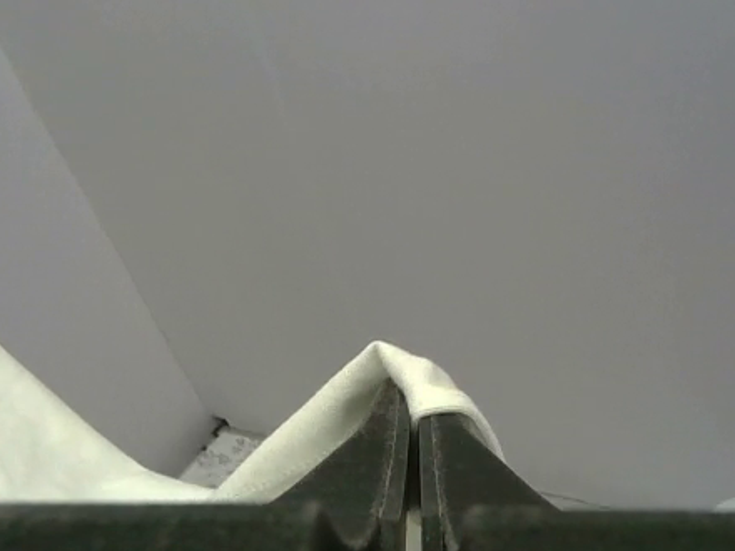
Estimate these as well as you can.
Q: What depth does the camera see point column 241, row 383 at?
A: 1.02 m
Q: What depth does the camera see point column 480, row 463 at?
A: 0.09 m
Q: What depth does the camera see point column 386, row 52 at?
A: 0.60 m
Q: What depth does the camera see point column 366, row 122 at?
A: 0.65 m
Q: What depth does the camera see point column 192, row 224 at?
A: 0.87 m
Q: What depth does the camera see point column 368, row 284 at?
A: 0.77 m
